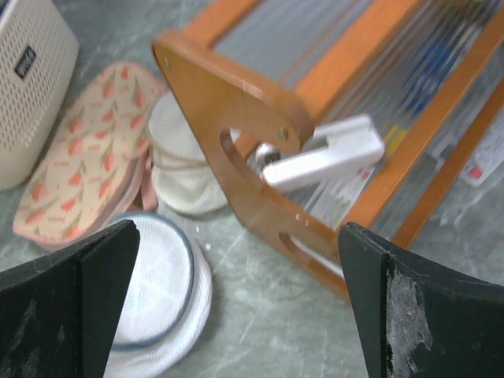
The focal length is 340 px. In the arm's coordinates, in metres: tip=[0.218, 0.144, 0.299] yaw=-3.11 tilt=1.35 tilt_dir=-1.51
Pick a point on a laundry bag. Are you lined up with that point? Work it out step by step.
Laundry bag: at (155, 276)
Where the gripper would land if lowered vertically: (283, 315)
Error right in the image ~ -0.154 m
Error up in the image ~ 0.046 m
Image right, in the arm's axes = (cos(yaw), sin(yaw)) = (cos(-3.11), sin(-3.11)) = (-1.000, -0.032)
Image up, in the arm's axes = (-sin(yaw), cos(yaw)) = (0.032, -1.000)
Move = error right * image right + error up * image up = -0.154 * (-1.000, -0.032) + 0.046 * (0.032, -1.000) = (0.155, -0.041) m
Goal = tip + move = (0.218, 0.144) + (0.155, -0.041) = (0.373, 0.103) m
Length of the move = sqrt(0.155**2 + (-0.041)**2) = 0.160 m
Lined up (within 0.02 m)? 0.160 >= 0.02, so no
